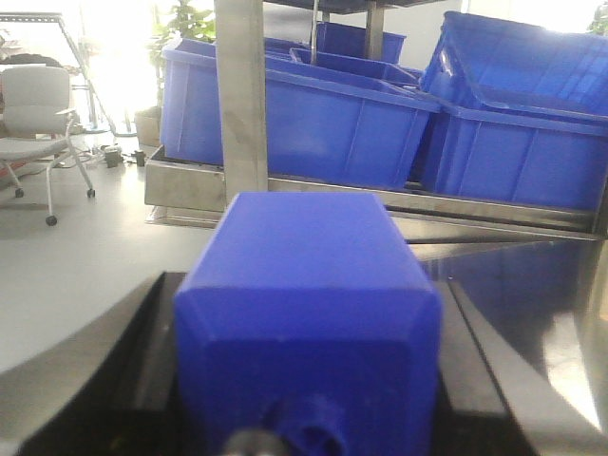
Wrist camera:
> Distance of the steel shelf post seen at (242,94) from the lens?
about 63.0 cm
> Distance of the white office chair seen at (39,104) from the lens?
about 272.3 cm
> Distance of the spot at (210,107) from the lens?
about 72.2 cm
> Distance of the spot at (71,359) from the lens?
about 7.6 cm
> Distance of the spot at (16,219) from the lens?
about 257.2 cm
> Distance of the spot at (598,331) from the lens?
about 53.8 cm
